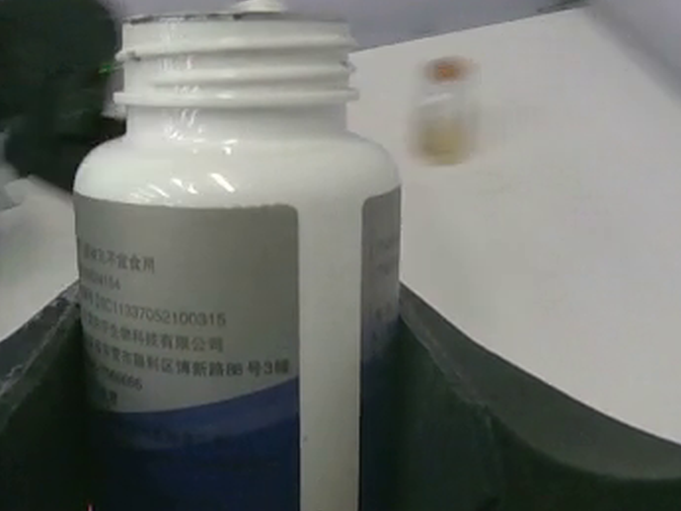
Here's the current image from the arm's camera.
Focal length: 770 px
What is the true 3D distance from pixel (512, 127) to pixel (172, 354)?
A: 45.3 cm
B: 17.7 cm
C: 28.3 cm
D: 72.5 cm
D: 72.5 cm

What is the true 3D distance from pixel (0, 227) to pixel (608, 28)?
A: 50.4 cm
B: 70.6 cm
B: 70.6 cm

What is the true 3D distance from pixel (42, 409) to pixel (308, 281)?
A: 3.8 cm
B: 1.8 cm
A: 3.8 cm

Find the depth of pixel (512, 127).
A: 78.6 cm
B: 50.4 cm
A: 78.6 cm

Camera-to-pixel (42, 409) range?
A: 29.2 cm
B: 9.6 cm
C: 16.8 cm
B: 9.6 cm

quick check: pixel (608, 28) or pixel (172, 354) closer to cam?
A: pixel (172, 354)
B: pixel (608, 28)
A: pixel (172, 354)

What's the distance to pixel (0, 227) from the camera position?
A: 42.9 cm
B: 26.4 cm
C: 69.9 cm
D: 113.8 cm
C: 69.9 cm

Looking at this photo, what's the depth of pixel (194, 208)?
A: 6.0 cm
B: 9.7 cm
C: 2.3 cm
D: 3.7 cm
B: 9.7 cm

